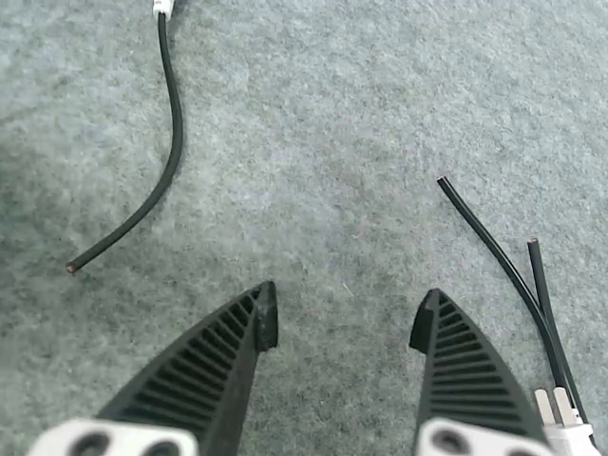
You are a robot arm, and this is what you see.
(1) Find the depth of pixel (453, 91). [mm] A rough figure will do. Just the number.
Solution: 237
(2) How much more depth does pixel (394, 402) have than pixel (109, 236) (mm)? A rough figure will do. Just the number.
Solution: 24
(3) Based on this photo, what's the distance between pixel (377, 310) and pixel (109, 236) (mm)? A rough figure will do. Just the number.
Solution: 108
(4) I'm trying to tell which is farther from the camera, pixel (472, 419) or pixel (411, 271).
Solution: pixel (411, 271)
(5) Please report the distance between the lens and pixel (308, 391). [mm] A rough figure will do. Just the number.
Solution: 161
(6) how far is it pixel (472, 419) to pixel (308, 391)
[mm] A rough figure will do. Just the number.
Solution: 90
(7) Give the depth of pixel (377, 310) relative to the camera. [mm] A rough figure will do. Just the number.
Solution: 180
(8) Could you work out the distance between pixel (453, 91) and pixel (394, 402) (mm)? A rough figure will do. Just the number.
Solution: 164
